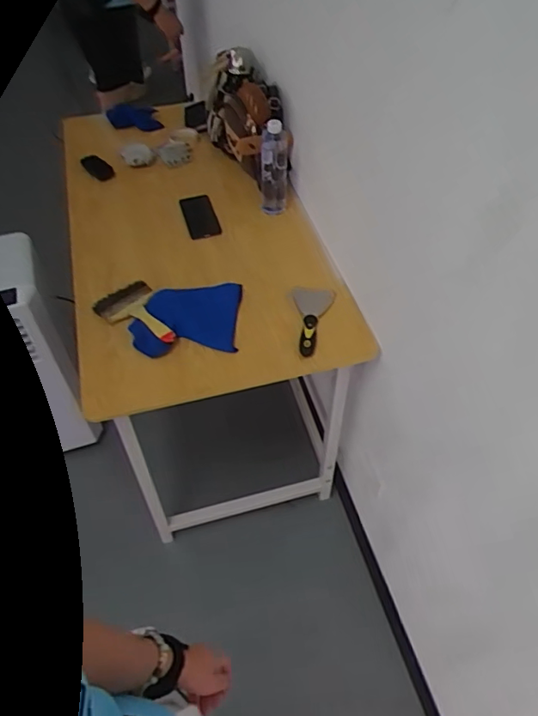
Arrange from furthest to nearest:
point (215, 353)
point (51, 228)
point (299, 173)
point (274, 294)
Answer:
point (51, 228) → point (299, 173) → point (274, 294) → point (215, 353)

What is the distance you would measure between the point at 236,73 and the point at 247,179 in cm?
25.9

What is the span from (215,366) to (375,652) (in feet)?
2.772

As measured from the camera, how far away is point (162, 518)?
1.479 m

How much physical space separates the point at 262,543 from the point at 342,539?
22.3cm

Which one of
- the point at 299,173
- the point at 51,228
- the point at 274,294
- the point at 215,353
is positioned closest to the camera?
the point at 215,353

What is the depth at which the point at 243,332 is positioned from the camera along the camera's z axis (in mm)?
1134

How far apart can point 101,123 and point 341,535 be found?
1.379 m

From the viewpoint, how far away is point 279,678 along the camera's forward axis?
1365mm

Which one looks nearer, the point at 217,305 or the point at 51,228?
the point at 217,305

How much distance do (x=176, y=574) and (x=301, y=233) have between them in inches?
37.78

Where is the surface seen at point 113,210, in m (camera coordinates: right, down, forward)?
(-0.404, -0.384, 1.423)

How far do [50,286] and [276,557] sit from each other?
1.021 m

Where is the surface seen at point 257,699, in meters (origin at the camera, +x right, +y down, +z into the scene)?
(-0.029, 0.848, 1.357)

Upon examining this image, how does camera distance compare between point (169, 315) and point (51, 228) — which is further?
point (51, 228)

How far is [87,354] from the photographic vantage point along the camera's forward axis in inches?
44.03

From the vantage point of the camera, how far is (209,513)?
61.49 inches

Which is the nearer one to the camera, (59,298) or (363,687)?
(363,687)

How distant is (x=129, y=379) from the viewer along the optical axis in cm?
106.9

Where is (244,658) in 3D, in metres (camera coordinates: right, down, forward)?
(-0.062, 0.758, 1.379)

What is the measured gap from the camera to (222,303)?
1166mm

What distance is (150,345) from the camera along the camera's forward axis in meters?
1.095

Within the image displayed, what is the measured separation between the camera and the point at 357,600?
4.511 feet
